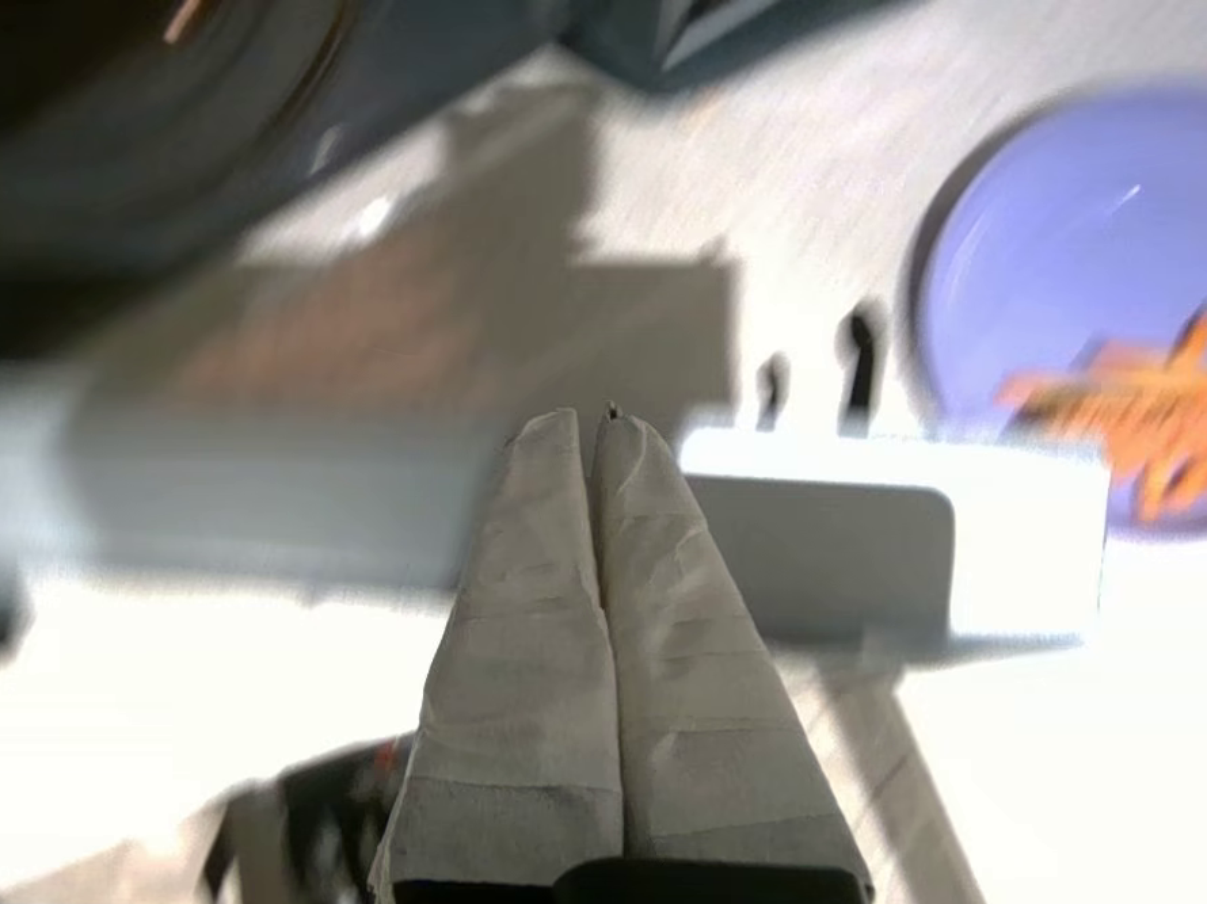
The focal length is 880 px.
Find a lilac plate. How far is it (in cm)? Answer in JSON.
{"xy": [1165, 205], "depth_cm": 36.9}
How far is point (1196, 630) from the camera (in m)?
0.393
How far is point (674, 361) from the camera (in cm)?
40.1
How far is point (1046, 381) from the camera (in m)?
0.375
